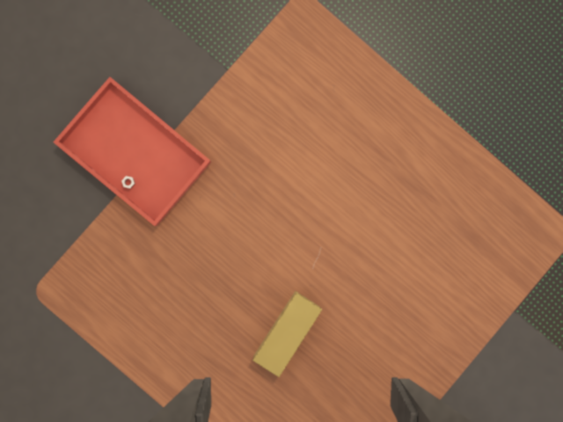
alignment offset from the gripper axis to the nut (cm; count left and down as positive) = [13.7, -5.1]
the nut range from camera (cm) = 43.5
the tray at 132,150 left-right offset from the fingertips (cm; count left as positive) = 13.2
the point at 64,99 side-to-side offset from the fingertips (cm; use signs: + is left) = 19.4
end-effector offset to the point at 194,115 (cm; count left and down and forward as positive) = [7.6, -10.9, 30.4]
